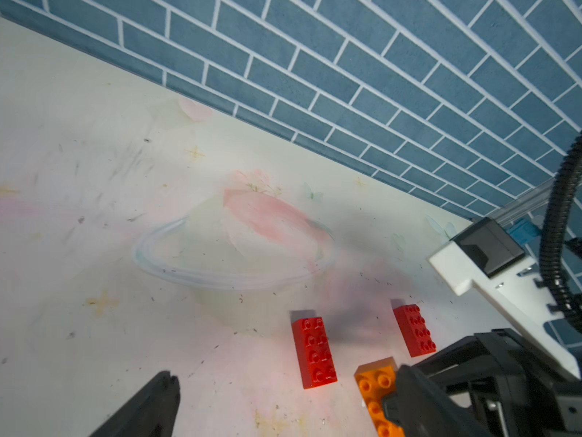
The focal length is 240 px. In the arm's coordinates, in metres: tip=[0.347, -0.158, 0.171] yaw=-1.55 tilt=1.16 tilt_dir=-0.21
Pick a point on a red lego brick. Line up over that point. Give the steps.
Red lego brick: at (317, 367)
Spot straight below the gripper: (201, 403)
Gap right in the image ≈ 0.107 m
Gap up in the image ≈ 0.031 m
Image right, in the arm's axes = (cos(yaw), sin(yaw)) = (cos(-1.55), sin(-1.55)) = (0.021, -1.000)
Image up, in the arm's axes = (-sin(yaw), cos(yaw)) = (1.000, 0.021)
Move = gap right × image right + gap up × image up = 0.107 × (0.021, -1.000) + 0.031 × (1.000, 0.021) = (0.033, -0.106) m
Target = tip + move = (0.347, -0.158) + (0.033, -0.106) = (0.380, -0.264) m
Distance to move = √(0.033² + (-0.106)²) = 0.111 m
Lined up to begin with (within 0.02 m)? 0.111 ≥ 0.02, so no
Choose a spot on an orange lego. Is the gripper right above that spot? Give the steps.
Orange lego: at (375, 375)
Spot straight below the gripper: (201, 403)
Gap right in the image ≈ 0.096 m
Gap up in the image ≈ 0.011 m
Image right, in the arm's axes = (cos(yaw), sin(yaw)) = (cos(-1.55), sin(-1.55)) = (0.021, -1.000)
Image up, in the arm's axes = (-sin(yaw), cos(yaw)) = (1.000, 0.021)
Move = gap right × image right + gap up × image up = 0.096 × (0.021, -1.000) + 0.011 × (1.000, 0.021) = (0.013, -0.096) m
Target = tip + move = (0.347, -0.158) + (0.013, -0.096) = (0.360, -0.254) m
Distance to move = √(0.013² + (-0.096)²) = 0.097 m
Lined up (within 0.02 m)? 0.097 ≥ 0.02, so no
